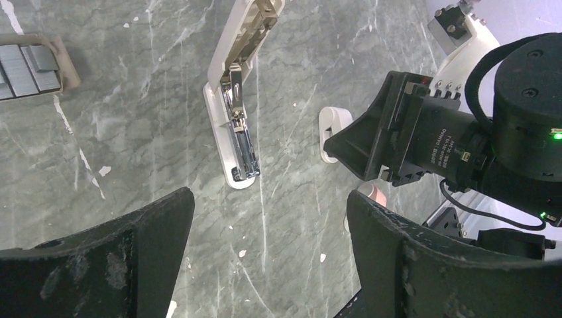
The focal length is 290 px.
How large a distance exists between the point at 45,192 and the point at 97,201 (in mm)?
32

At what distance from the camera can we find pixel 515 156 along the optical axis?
0.551 feet

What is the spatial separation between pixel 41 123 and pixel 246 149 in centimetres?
15.2

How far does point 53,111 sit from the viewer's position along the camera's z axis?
0.674 feet

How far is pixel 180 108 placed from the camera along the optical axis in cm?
25.8

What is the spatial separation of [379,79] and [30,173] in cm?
41.9

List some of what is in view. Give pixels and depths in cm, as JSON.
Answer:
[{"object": "staples", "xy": [26, 66], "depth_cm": 19.6}]

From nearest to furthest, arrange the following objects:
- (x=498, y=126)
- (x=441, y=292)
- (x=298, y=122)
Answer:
(x=441, y=292), (x=498, y=126), (x=298, y=122)

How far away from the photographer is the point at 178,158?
25.3 centimetres

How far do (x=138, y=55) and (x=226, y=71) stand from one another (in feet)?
0.253

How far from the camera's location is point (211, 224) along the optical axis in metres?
0.266

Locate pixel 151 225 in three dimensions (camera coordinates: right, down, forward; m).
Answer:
(-0.045, 0.023, 0.100)

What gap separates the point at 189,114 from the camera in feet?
0.861

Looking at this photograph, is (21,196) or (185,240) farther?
(21,196)

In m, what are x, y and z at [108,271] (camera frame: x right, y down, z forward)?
(-0.046, 0.029, 0.075)

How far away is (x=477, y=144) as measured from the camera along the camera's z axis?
0.688 feet

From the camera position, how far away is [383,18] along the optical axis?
44.9cm

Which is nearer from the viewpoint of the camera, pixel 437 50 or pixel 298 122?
pixel 298 122
